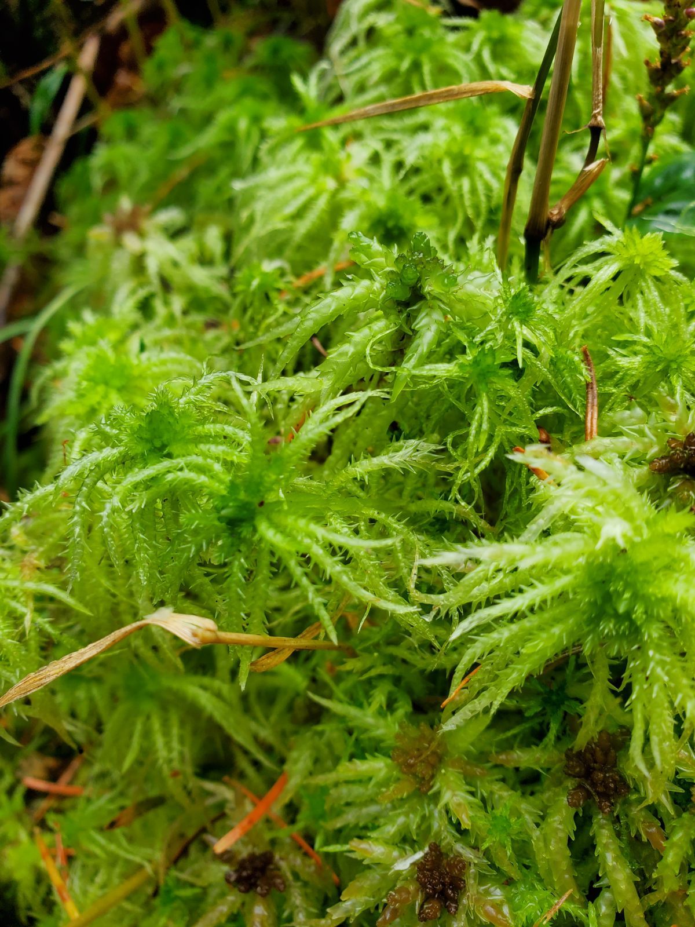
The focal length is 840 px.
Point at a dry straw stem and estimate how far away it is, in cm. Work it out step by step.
Position in the image: (521, 149)
Endpoints: (500, 268), (558, 18)
Size in the image = √((558 - 500)² + (268 - 18)²) = 257 px
True size ≈ 3.0 cm
Distance = focal length × true size / size in the image = 840 × 3.0 / 257 = 9.8 cm
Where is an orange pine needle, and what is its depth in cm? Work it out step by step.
Position in the image: (285, 826)
Endpoints: (225, 776), (339, 880)
Size in the image = √((339 - 225)² + (880 - 776)²) = 154 px
True size ≈ 1.9 cm
Distance = focal length × true size / size in the image = 840 × 1.9 / 154 = 10.4 cm
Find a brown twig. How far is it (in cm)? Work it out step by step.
Position in the image: (607, 59)
Endpoints: (604, 108), (609, 17)
Size in the image = √((609 - 604)² + (108 - 17)²) = 91 px
True size ≈ 1.2 cm
Distance = focal length × true size / size in the image = 840 × 1.2 / 91 = 11.1 cm
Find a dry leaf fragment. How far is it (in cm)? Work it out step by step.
Position in the image: (426, 101)
Endpoints: (299, 129), (532, 88)
Size in the image = √((532 - 299)² + (129 - 88)²) = 237 px
True size ≈ 3.0 cm
Distance = focal length × true size / size in the image = 840 × 3.0 / 237 = 10.6 cm
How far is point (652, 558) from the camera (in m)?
0.08
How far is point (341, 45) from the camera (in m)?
0.15
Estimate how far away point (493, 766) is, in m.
0.10
